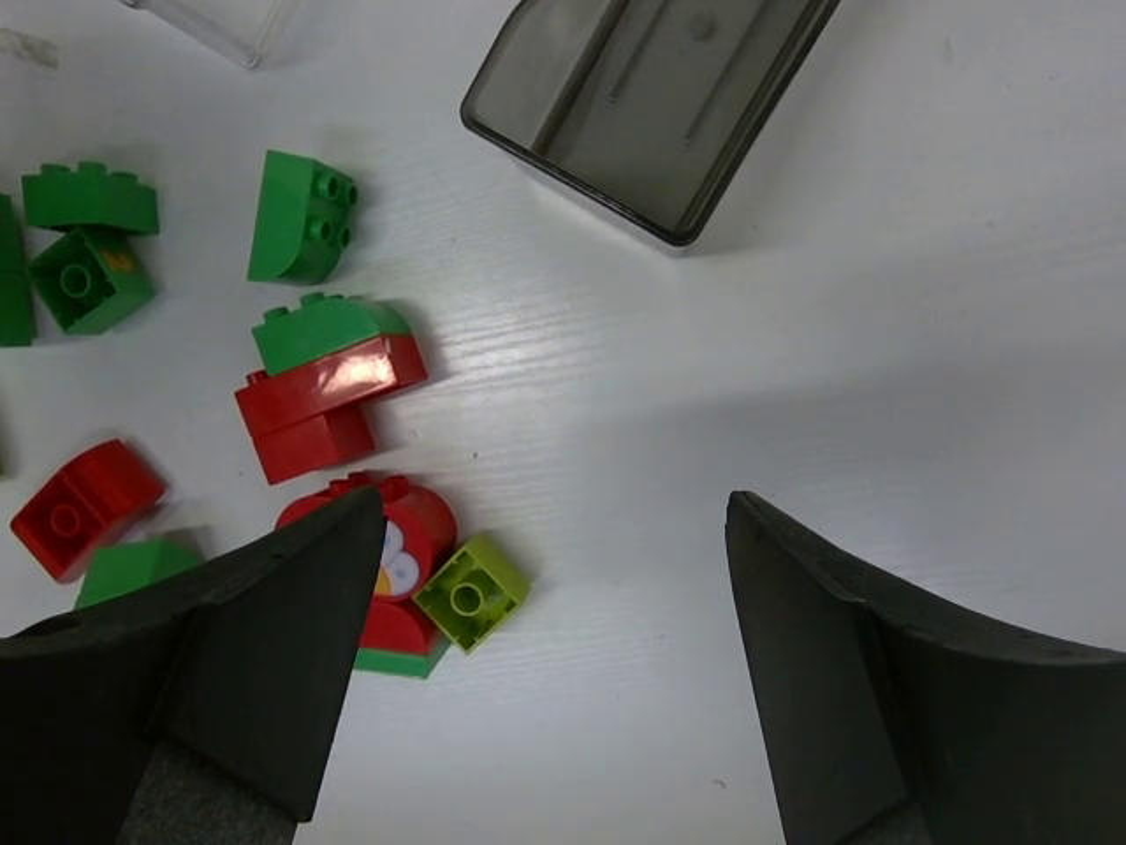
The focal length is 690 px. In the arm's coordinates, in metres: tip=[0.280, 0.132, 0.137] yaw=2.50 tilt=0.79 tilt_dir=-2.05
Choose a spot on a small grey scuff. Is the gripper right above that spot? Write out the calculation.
Small grey scuff: pixel (44, 48)
Spot straight below the gripper: (618, 436)
Offset right in the picture ≈ -0.240 m
Offset up in the picture ≈ 0.160 m
Picture right, in the arm's axes = (cos(yaw), sin(yaw)) = (cos(2.50), sin(2.50)) = (-0.801, 0.598)
Picture up, in the arm's axes = (-sin(yaw), cos(yaw)) = (-0.598, -0.801)
Move = offset right * picture right + offset up * picture up = -0.240 * (-0.801, 0.598) + 0.160 * (-0.598, -0.801) = (0.097, -0.272) m
Target = tip + move = (0.280, 0.132) + (0.097, -0.272) = (0.377, -0.140) m
Distance to move = sqrt(0.097^2 + (-0.272)^2) = 0.289 m
Lined up (within 0.02 m)? 0.289 >= 0.02, so no
